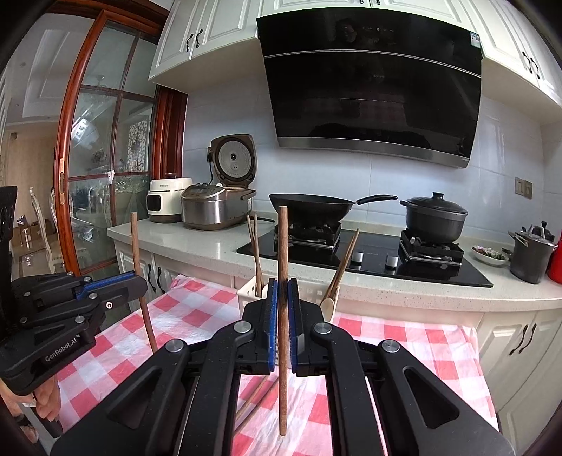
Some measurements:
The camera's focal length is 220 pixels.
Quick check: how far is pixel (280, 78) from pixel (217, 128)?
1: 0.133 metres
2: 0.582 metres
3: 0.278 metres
2
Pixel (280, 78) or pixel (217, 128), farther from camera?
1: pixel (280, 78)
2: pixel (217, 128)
2
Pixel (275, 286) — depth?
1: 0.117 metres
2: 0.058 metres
1
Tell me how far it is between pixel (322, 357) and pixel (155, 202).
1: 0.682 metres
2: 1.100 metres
2
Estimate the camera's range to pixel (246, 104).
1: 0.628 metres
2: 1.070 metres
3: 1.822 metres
2
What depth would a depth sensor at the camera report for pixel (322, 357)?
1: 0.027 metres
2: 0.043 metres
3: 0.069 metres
3
